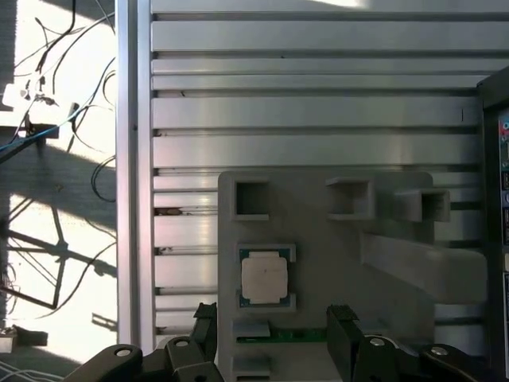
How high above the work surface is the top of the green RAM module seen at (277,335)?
26 mm

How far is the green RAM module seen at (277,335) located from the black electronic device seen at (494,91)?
307 mm

